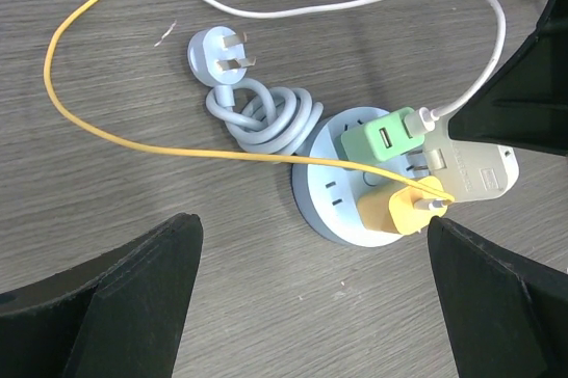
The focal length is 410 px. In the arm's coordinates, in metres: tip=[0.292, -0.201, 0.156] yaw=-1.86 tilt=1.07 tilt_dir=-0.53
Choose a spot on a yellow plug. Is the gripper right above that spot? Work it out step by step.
Yellow plug: pixel (395, 209)
Going straight down, the gripper lands at: (235, 228)
Offset right in the image ≈ 0.081 m
Offset up in the image ≈ 0.011 m
Image right, in the arm's axes = (cos(yaw), sin(yaw)) = (cos(-1.86), sin(-1.86)) = (-0.285, -0.958)
Image up, in the arm's axes = (-sin(yaw), cos(yaw)) = (0.958, -0.285)
Move = offset right * image right + offset up * image up = 0.081 * (-0.285, -0.958) + 0.011 * (0.958, -0.285) = (-0.013, -0.081) m
Target = tip + move = (0.292, -0.201) + (-0.013, -0.081) = (0.279, -0.282) m
Length of the move = sqrt((-0.013)^2 + (-0.081)^2) = 0.082 m
Lined up (within 0.02 m)? 0.082 >= 0.02, so no
